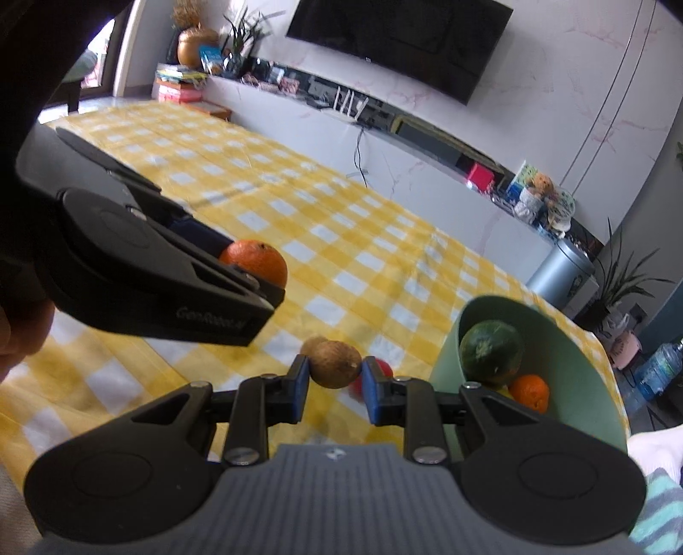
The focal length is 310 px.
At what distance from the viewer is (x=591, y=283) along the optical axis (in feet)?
4.464

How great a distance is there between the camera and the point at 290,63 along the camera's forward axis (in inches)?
69.05

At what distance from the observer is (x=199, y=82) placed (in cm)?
172.5

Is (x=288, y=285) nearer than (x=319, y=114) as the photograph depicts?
Yes

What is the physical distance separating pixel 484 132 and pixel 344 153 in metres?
0.817

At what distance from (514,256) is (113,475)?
71.27 inches

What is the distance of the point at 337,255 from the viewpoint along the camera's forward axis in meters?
0.345

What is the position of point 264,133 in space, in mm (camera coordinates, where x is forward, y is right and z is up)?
(1789, -450, 959)

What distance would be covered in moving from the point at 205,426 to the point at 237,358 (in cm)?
13.3

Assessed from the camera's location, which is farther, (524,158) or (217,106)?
(217,106)

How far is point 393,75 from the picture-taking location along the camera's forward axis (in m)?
1.561

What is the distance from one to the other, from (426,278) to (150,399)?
0.322m

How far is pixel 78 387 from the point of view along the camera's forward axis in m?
0.137

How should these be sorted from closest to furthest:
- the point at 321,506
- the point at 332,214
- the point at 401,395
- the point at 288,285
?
the point at 321,506, the point at 401,395, the point at 288,285, the point at 332,214

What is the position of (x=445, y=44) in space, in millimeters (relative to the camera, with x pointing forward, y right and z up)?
(1274, 584, 1314)

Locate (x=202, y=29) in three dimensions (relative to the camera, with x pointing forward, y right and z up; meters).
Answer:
(1.634, -0.998, 1.929)

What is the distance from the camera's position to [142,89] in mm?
2016

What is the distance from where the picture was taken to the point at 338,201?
453 mm

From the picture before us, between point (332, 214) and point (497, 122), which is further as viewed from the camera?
point (497, 122)

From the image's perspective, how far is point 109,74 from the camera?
1703 millimetres

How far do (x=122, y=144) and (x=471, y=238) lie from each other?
5.306 feet

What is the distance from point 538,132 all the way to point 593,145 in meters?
0.365

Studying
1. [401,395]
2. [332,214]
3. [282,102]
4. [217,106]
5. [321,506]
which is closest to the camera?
[321,506]
